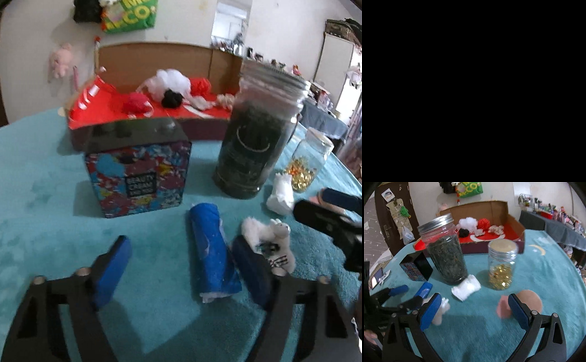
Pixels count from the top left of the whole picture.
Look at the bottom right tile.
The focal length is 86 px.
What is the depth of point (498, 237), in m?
0.290
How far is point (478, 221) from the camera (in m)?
0.346
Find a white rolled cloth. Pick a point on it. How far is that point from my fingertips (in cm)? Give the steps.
Where the fingertips would meet: pixel (475, 293), depth ≈ 12.9 cm
White rolled cloth: pixel (466, 289), depth ≈ 13.8 cm
Forward = object depth - fingertip depth = 13.8 - 12.9 = 0.9 cm
Right of the fingertips ≈ -1.3 cm
Down from the fingertips ≈ -0.5 cm
Straight-line distance = sqrt(forward^2 + right^2 + down^2) = sqrt(0.9^2 + (-1.3)^2 + (-0.5)^2) = 1.7 cm
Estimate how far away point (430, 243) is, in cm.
10.6
